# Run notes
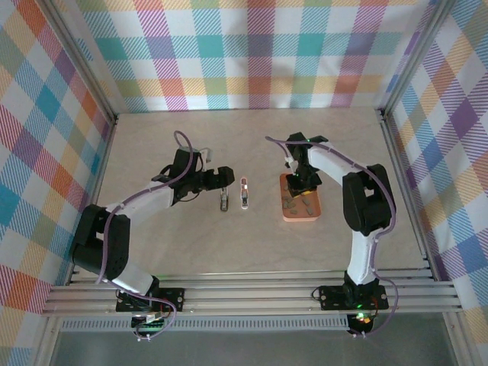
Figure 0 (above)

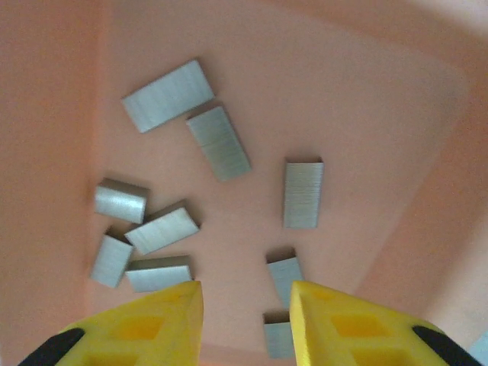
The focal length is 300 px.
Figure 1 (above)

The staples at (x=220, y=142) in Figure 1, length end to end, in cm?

2.4 cm

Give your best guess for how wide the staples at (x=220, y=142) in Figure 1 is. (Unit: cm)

1.2 cm

